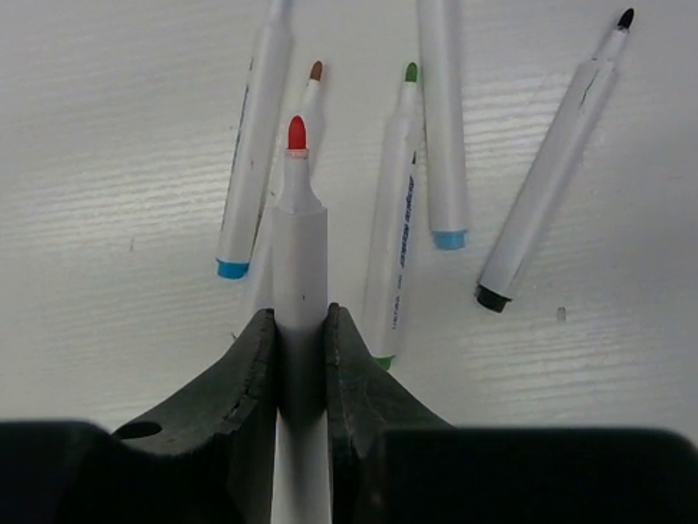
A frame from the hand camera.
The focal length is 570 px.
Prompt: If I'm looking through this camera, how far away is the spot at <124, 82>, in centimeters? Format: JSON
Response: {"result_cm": 21.3}

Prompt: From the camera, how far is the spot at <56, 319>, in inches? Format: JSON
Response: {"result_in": 8.9}

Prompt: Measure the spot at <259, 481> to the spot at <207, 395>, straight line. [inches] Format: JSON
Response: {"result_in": 0.6}

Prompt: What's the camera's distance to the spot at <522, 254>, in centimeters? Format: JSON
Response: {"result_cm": 20.4}

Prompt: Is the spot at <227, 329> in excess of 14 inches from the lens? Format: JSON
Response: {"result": false}

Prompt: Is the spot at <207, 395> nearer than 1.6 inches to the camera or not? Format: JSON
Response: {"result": false}

